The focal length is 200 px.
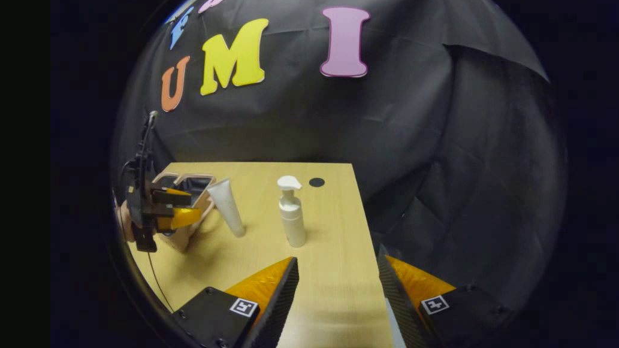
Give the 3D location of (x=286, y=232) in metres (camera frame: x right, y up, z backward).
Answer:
(-0.054, -0.147, -0.427)

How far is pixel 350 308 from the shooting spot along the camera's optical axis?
302mm

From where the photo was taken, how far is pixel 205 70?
0.629 metres

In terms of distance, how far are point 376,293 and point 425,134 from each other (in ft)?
2.342

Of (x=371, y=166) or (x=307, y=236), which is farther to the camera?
(x=371, y=166)

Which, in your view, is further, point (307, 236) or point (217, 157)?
point (217, 157)

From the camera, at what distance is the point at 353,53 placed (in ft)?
1.834

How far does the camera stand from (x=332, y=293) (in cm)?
33.9

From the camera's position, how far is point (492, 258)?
1.319ft

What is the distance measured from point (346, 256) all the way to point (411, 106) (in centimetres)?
65.1

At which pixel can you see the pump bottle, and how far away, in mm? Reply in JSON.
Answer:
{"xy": [290, 212], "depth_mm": 381}

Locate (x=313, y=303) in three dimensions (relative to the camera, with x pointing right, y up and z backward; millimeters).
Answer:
(-2, -296, -317)

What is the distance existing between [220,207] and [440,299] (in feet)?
1.441

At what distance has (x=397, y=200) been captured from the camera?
0.933 meters

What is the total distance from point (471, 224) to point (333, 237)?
56.5 centimetres

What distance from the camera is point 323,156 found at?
2.693 ft

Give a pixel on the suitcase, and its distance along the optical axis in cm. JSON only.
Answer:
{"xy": [191, 186], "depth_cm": 65.0}

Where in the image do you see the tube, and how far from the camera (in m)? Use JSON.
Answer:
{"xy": [227, 206], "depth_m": 0.414}

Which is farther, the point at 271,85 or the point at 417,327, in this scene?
the point at 271,85

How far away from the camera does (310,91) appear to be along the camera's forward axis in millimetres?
665
